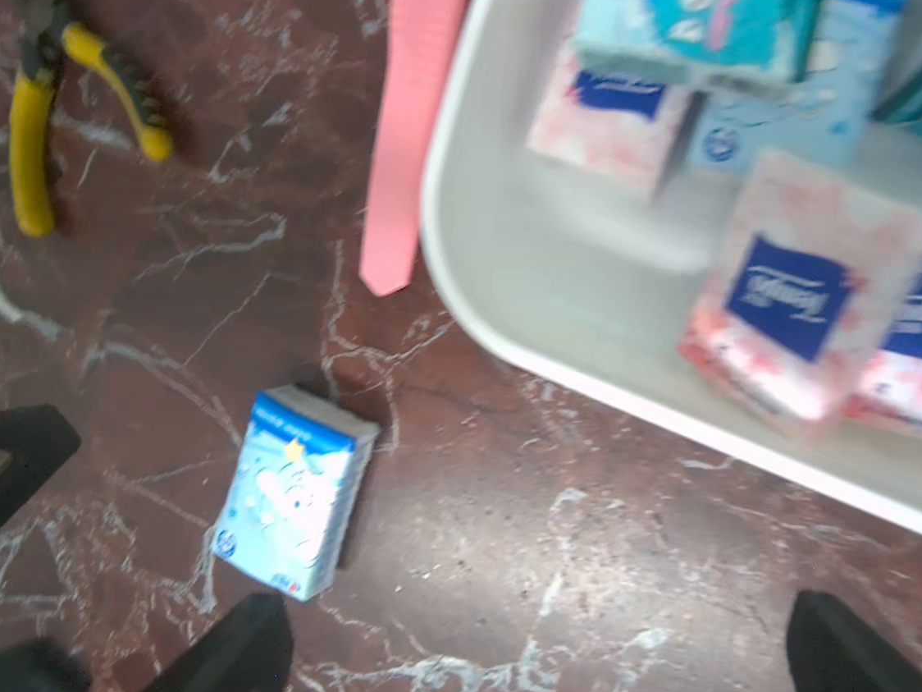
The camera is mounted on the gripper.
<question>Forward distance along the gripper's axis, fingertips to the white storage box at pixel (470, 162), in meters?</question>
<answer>Approximately 0.14 m.</answer>
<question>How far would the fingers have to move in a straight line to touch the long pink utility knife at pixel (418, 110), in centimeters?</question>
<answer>Approximately 20 cm.</answer>
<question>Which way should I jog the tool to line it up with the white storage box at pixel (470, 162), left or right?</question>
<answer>Left.</answer>
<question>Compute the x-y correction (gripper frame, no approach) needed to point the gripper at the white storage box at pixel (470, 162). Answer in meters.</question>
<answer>0.03 m left, then 0.04 m up.</answer>
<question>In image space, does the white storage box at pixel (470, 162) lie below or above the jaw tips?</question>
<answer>Above.</answer>
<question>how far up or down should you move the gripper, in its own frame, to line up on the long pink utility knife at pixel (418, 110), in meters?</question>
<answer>0.05 m up.</answer>
